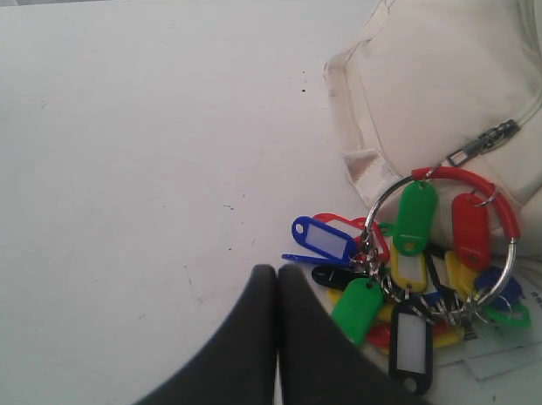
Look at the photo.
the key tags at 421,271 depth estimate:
26.5cm.
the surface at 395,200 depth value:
27.7cm.
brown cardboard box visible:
No.
